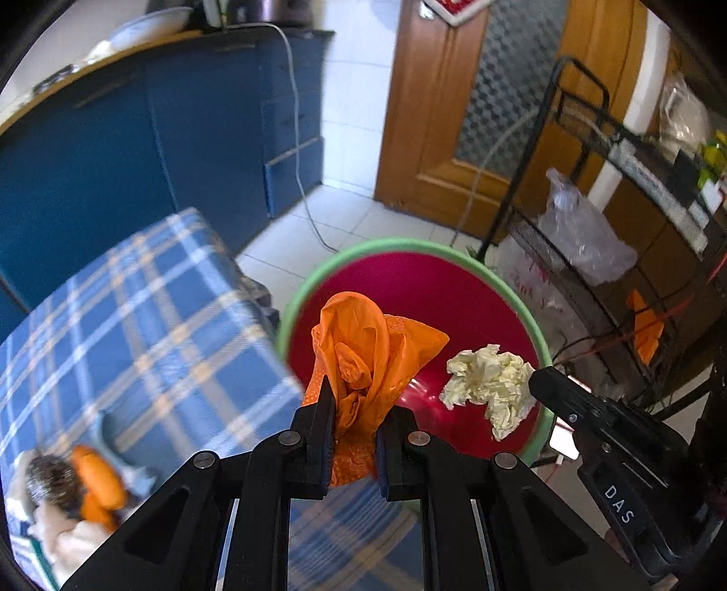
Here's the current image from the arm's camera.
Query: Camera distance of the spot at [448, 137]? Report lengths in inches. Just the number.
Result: 33.5
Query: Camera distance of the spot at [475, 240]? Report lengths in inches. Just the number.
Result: 44.7
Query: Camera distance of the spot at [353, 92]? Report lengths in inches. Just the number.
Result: 34.5
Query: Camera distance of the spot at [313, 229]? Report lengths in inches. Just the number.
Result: 43.0
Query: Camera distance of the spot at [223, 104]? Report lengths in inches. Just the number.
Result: 21.5
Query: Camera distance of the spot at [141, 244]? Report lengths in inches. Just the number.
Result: 9.1
